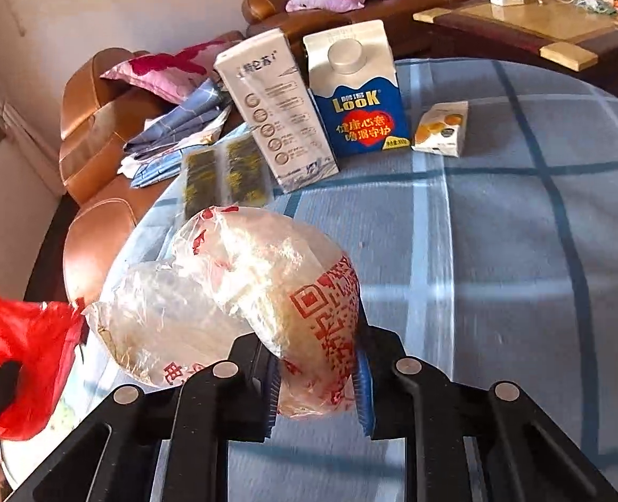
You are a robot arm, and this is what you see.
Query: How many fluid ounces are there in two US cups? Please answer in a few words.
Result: 16 fluid ounces
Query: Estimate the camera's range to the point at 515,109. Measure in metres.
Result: ~0.247 m
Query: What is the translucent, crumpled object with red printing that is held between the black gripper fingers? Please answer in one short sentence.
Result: It is a plastic bag.
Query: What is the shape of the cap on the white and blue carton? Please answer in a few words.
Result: Round
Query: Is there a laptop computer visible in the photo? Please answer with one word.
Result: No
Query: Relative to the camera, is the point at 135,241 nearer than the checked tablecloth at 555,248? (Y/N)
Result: N
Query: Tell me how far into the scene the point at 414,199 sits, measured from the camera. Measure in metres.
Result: ~0.233 m
